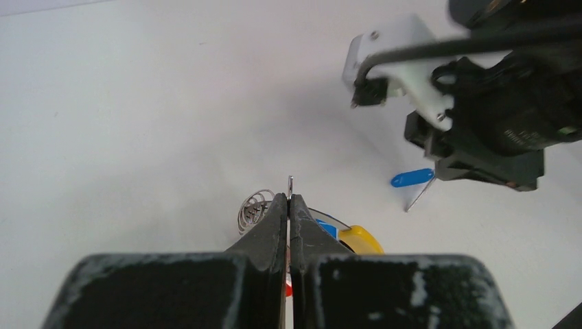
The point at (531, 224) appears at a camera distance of 32.5 centimeters.
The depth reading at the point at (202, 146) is 35.0 centimeters.
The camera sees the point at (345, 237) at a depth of 28.6 centimeters.
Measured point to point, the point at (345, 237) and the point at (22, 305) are 28.2 centimeters apart.
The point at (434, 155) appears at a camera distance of 20.1 centimeters.
